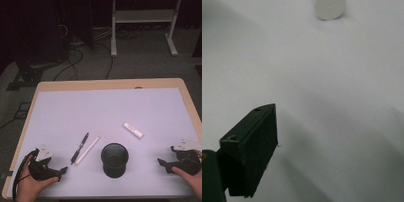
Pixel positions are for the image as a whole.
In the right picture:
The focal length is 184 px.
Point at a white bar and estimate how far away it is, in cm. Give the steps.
Position in the image: (329, 9)
Edge pixels: (315, 10), (344, 10)
Apparent size = 344 - 315 = 29 px
Physical size ≈ 2.6 cm
Distance from the camera = focal length * physical size / apparent size = 184 * 2.6 / 29 = 16.5 cm
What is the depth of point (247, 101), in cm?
12.8
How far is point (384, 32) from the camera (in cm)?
16.0
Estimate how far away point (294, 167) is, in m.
0.106
